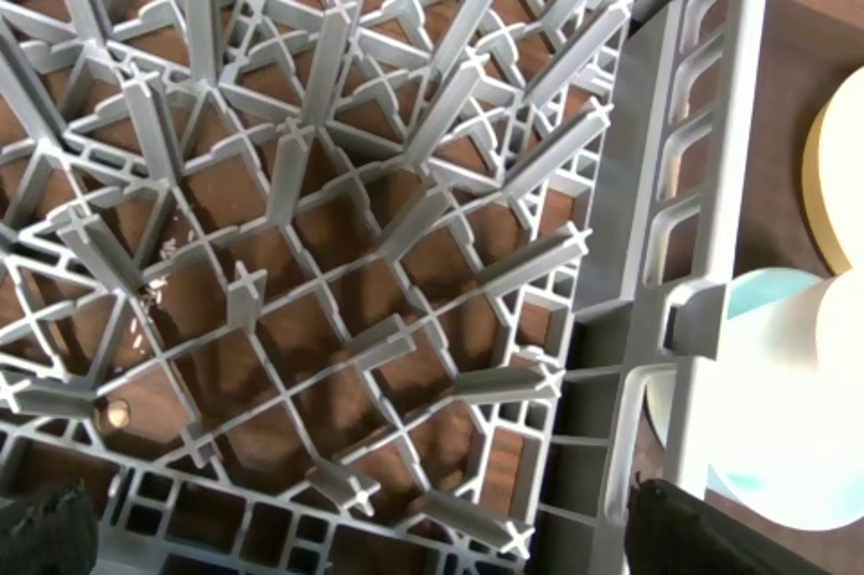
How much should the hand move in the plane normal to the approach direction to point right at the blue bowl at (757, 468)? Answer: Right by 19.4 centimetres; down by 12.0 centimetres.
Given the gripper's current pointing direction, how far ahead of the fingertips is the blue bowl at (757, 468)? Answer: ~14.7 centimetres.
